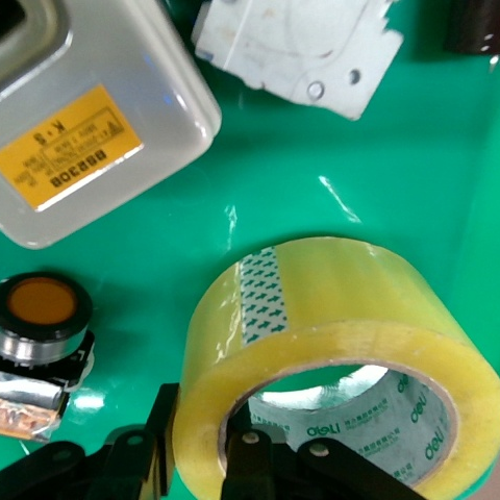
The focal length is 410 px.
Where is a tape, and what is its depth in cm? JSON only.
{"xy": [333, 317], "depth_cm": 11.0}
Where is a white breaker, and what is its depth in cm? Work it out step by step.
Location: (315, 52)
Edge pixels: (207, 59), (392, 59)
Span in pixels = 392 - 207 = 185 px
Actual span ≈ 4.3 cm
Depth = focal length × actual span / span in pixels = 410 × 4.3 / 185 = 9.5 cm
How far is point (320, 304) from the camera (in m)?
0.115
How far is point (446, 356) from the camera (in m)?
0.113
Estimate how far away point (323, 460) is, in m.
0.104
